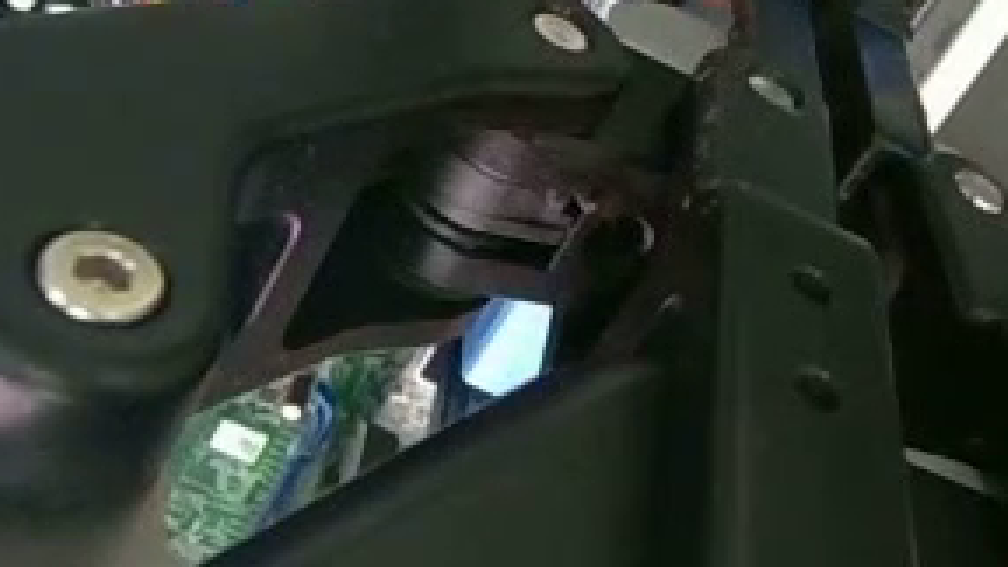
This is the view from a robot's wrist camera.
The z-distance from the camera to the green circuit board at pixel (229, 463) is 38.2 centimeters.
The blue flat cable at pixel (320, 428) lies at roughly 36.1 centimeters from the camera.
